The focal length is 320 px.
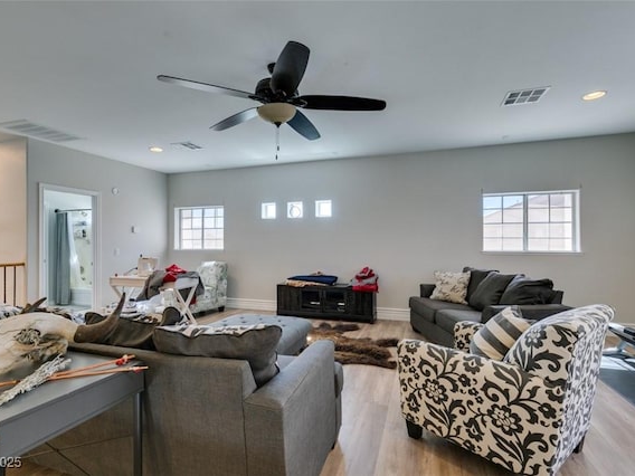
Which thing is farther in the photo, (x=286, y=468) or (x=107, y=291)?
(x=107, y=291)

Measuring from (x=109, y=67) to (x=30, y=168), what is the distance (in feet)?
9.17

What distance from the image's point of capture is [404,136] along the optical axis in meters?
4.35

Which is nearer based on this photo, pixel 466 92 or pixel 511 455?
pixel 511 455

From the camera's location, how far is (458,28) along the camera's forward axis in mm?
2172

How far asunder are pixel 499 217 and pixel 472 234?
18.5 inches

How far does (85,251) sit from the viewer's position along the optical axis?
6.39 m

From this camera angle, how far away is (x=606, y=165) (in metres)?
4.33

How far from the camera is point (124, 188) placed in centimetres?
566

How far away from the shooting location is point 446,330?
11.1 feet

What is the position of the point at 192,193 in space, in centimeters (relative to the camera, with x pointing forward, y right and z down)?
(644, -251, -89)

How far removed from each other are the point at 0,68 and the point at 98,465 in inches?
122

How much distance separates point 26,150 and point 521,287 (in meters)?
6.24

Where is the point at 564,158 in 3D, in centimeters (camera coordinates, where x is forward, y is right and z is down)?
(448, 344, -112)

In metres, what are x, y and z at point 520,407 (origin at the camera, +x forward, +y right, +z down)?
(1.59, 1.01, 0.84)

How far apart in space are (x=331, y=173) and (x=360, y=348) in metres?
3.05

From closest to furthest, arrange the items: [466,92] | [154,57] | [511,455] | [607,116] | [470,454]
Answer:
[511,455]
[470,454]
[154,57]
[466,92]
[607,116]

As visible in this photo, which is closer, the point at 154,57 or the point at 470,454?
the point at 470,454

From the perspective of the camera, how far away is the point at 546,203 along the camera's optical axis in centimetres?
466

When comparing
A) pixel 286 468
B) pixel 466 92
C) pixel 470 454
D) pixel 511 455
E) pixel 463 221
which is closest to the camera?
pixel 286 468

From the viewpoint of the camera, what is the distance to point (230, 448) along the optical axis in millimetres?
1318

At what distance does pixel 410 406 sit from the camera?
199cm

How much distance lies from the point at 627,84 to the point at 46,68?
5.07m
